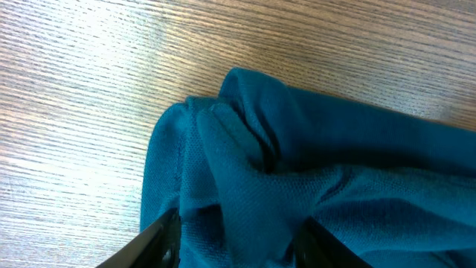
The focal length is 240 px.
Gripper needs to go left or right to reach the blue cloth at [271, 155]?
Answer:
right
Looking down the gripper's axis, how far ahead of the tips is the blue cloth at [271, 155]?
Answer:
3.4 cm in the pointing direction.
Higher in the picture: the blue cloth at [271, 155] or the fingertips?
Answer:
The blue cloth at [271, 155] is higher in the picture.
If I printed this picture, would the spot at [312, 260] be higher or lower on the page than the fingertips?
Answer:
The spot at [312, 260] is lower in the picture.
